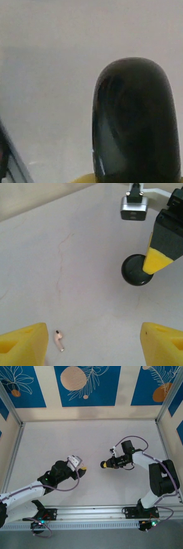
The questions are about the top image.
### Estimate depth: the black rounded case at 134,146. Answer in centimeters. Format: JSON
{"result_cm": 6.9}

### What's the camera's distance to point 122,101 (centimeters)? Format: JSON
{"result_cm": 7.2}

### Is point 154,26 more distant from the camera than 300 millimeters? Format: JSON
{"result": false}

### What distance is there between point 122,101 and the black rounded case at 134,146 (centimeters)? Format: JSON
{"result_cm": 1.0}

